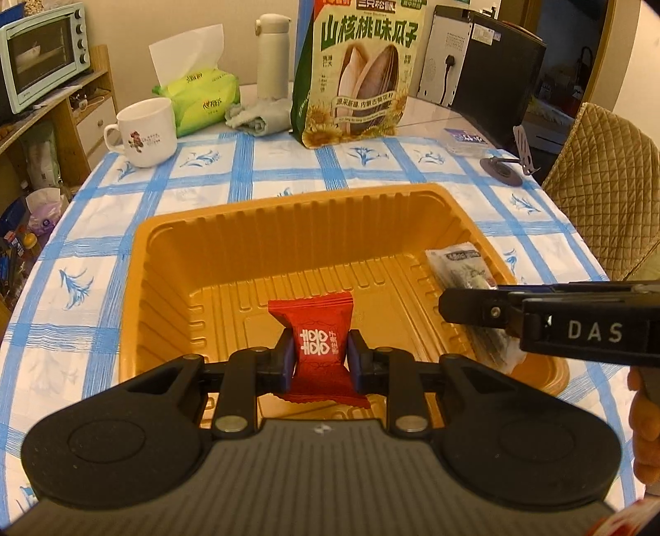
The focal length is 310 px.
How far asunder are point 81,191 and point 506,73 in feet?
3.618

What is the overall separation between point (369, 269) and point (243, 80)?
1012mm

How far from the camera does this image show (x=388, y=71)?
1.275 ft

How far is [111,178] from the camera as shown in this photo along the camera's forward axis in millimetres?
363

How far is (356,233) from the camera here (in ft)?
0.892

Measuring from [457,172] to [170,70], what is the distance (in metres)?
0.496

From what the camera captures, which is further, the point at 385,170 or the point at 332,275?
the point at 385,170

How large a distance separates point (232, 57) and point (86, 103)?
576 millimetres

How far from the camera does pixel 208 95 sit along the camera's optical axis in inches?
17.14

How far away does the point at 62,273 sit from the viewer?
246 millimetres

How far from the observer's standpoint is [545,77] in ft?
8.890

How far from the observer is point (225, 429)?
0.188 feet

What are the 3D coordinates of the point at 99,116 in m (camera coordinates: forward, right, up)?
(0.821, -0.822, 0.535)

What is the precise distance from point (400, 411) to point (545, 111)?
384.7 cm

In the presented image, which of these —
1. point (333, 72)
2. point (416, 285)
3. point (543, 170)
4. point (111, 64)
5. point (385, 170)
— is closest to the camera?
point (416, 285)

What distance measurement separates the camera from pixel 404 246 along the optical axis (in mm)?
296

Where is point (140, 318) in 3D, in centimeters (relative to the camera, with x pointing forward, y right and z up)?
(16.2, -11.0, -3.5)

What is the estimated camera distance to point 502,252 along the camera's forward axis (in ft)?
1.060

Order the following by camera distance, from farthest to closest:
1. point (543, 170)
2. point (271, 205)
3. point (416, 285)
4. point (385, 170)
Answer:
point (543, 170)
point (385, 170)
point (416, 285)
point (271, 205)

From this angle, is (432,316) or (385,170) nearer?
(432,316)

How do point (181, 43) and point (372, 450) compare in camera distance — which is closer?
point (372, 450)

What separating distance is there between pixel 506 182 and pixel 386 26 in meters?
0.315

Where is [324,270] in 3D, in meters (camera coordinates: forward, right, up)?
(0.279, 0.003, -0.009)
